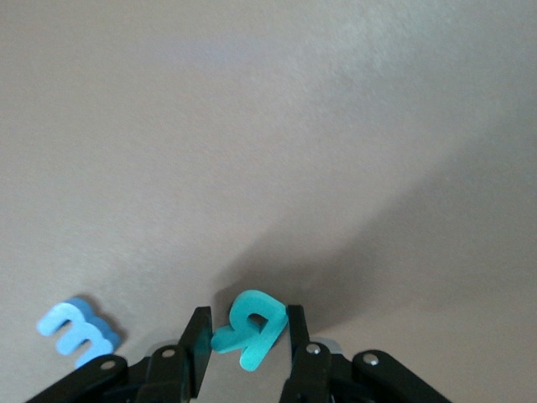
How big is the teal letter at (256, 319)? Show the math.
True span ~ 3.0 cm
Edges: (237, 349), (271, 296)
Span in pixels = sqrt((271 - 237)**2 + (349 - 296)**2) = 63 px
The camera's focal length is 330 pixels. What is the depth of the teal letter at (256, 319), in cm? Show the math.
Distance from the camera = focal length * true span / span in pixels = 330 * 3.0 / 63 = 15.7 cm
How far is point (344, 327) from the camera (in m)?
0.162
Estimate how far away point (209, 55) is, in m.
0.155
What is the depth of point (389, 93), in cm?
15.1
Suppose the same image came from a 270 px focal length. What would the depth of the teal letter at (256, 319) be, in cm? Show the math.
Distance from the camera = focal length * true span / span in pixels = 270 * 3.0 / 63 = 12.9 cm
